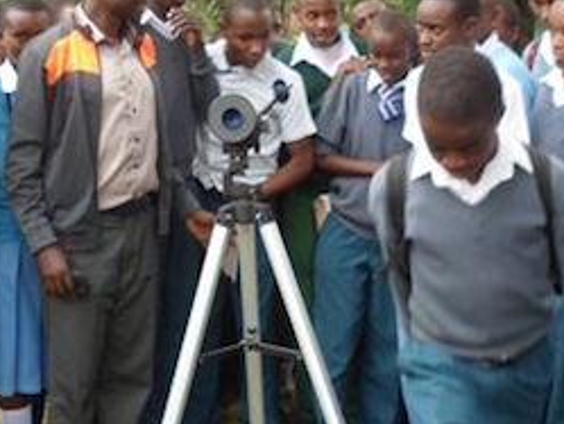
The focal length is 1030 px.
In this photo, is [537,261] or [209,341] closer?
[537,261]

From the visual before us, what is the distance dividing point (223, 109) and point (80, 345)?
1.01 meters

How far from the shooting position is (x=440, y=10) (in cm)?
340

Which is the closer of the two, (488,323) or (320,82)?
(488,323)

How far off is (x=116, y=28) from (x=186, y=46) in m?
0.39

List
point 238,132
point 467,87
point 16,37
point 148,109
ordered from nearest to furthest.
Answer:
point 467,87
point 238,132
point 148,109
point 16,37

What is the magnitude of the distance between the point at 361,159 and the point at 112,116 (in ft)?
3.14

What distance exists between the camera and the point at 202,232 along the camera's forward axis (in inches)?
139

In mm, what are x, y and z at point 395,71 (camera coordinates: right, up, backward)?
(395, 492, -3619)

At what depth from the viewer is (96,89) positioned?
10.6 ft

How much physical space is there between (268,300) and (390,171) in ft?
5.32

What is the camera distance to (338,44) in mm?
4180

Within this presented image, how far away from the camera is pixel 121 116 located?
3.28 m

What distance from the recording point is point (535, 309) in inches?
95.3

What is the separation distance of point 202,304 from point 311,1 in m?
1.71

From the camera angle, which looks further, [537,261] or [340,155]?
[340,155]

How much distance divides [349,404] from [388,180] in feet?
5.82

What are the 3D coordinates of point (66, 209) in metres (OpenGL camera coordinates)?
(-0.69, 0.01, -3.26)

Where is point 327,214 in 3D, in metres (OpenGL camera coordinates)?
(0.17, -0.01, -3.92)

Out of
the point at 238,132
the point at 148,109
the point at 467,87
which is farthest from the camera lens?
the point at 148,109

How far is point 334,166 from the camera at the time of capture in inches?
149

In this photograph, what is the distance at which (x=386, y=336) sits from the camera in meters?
3.86

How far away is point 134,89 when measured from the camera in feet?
10.9
